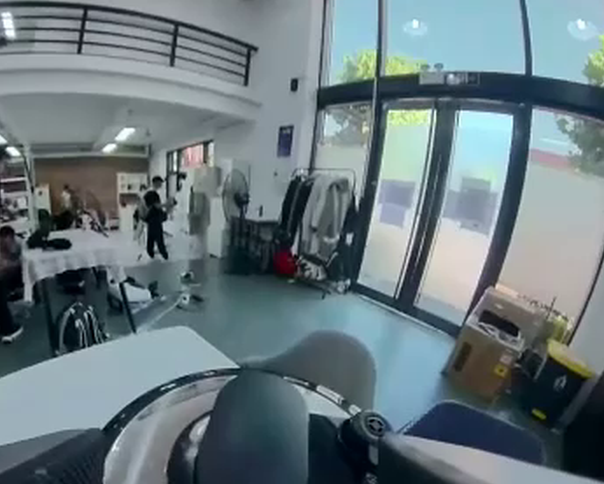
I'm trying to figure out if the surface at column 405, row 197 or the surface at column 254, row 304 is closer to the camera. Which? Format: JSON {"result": "surface at column 254, row 304"}
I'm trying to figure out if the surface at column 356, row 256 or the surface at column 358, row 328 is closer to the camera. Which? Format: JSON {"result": "surface at column 358, row 328"}
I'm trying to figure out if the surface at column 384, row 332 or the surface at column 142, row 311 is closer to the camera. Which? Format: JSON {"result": "surface at column 142, row 311"}
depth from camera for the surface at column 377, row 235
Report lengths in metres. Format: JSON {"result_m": 4.11}
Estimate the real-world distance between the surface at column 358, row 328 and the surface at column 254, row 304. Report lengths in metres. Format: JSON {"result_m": 1.32}
